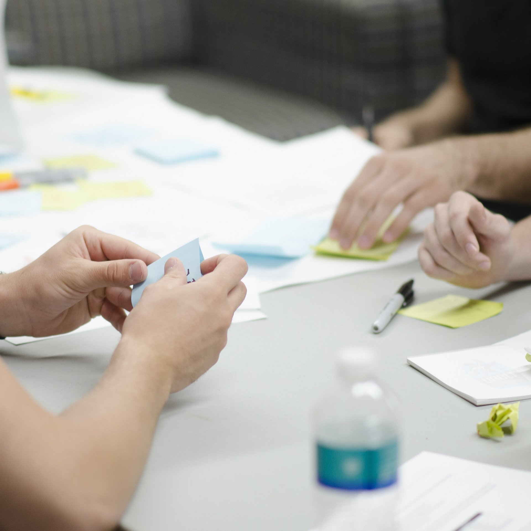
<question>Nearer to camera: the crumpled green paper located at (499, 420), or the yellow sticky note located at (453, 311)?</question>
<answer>The crumpled green paper.</answer>
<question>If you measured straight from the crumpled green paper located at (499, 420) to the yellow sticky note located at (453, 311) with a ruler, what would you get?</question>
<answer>~19.0 cm.</answer>
